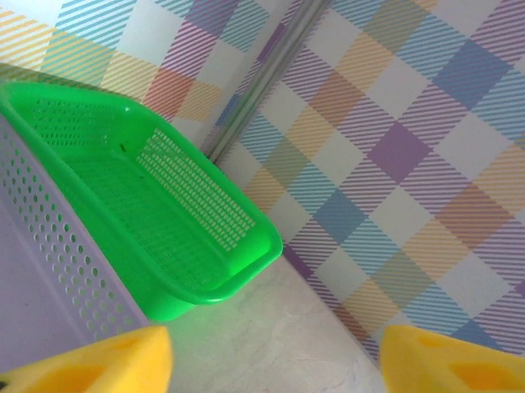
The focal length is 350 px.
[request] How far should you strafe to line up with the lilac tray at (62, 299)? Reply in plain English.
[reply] The side-to-side move that centers the gripper on the lilac tray at (62, 299) is 8.5 inches to the left.
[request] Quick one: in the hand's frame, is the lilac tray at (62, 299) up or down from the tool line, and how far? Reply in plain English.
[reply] The up/down move of the end effector in its own frame that lines it up with the lilac tray at (62, 299) is 6.4 inches down.
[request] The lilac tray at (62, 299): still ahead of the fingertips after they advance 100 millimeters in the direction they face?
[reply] yes
